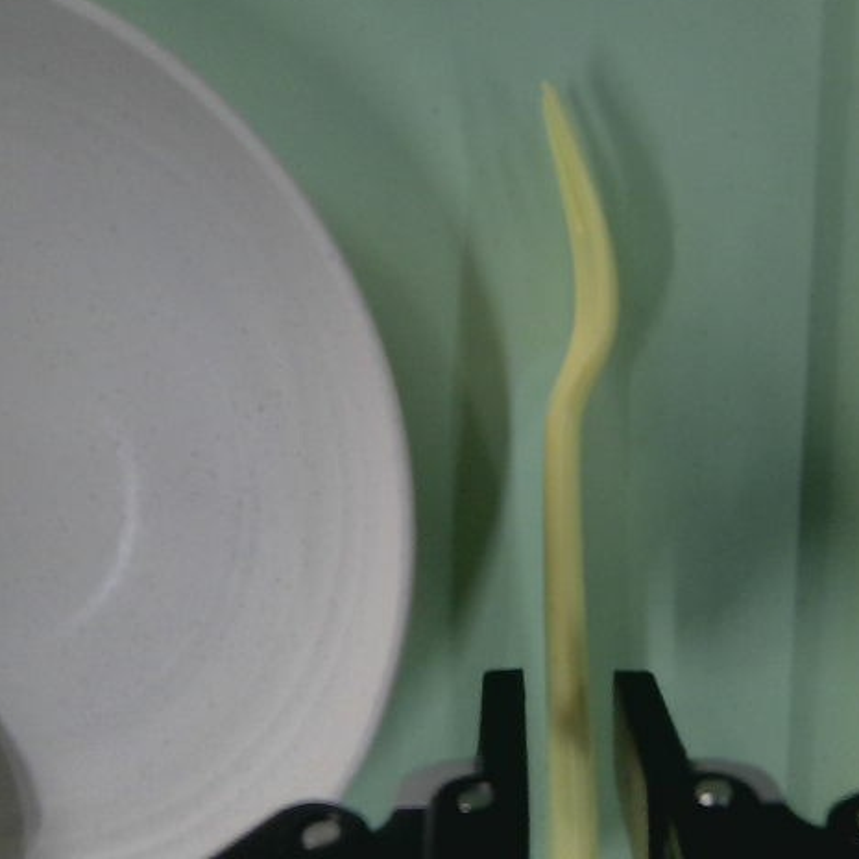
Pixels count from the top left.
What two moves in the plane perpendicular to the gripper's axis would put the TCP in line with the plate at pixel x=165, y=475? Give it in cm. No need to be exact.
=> 8 cm to the left, then 4 cm up.
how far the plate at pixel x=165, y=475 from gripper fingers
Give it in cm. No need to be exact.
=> Roughly 10 cm.
